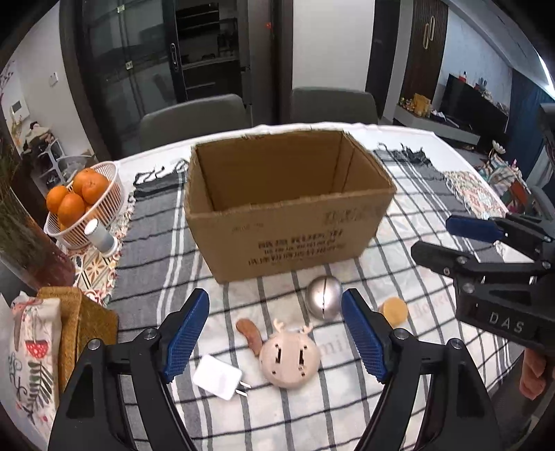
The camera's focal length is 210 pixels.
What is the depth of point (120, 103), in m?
1.020
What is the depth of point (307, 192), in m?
0.384
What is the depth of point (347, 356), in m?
0.238
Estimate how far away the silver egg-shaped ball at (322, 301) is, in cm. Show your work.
Real size ≈ 6.0 cm
Edges: (320, 320), (326, 275)
Apparent size = √((326 - 320)² + (320 - 275)²) = 45 px
Distance = focal length · real size / apparent size = 210 · 6.0 / 45 = 28.0 cm
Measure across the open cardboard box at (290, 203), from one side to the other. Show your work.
Real size ≈ 19.9 cm
Edges: (280, 133), (301, 269)
Apparent size = √((301 - 280)² + (269 - 133)²) = 138 px
